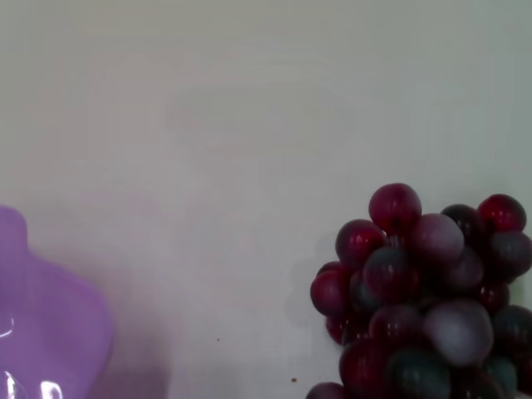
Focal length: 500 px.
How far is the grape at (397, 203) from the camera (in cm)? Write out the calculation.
True span ≈ 1.8 cm
Endpoints: (379, 225), (411, 188)
Span in pixels = sqrt((411 - 379)^2 + (225 - 188)^2) = 49 px
Depth = focal length * true span / span in pixels = 500 * 1.8 / 49 = 18.4 cm
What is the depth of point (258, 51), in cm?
32.3
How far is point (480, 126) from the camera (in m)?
0.259
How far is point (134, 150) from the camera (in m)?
0.303
